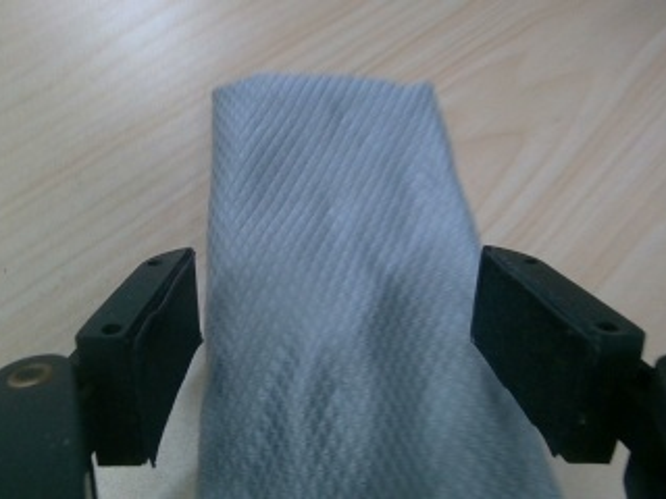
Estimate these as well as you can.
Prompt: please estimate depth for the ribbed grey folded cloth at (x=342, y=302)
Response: It's 10.2 cm away.

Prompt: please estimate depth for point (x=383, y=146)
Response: It's 13.2 cm away.

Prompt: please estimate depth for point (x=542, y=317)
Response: It's 7.7 cm away.

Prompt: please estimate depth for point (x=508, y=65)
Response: It's 17.1 cm away.

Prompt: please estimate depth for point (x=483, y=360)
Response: It's 9.9 cm away.

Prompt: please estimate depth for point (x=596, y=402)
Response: It's 6.8 cm away.

